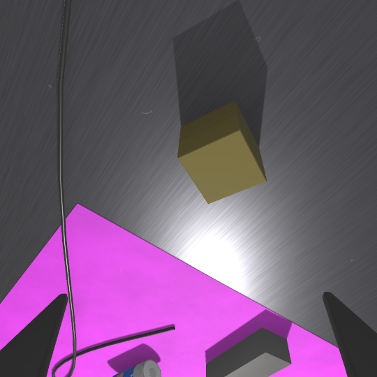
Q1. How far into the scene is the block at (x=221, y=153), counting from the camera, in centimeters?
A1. 17.9 centimeters

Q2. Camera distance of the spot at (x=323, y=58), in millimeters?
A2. 184 millimeters

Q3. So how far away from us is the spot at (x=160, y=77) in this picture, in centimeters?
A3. 19.2 centimeters

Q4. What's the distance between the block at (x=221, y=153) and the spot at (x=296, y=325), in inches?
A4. 8.4 inches

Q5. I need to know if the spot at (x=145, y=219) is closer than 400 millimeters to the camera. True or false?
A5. True

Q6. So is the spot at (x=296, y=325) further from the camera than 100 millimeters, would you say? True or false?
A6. True

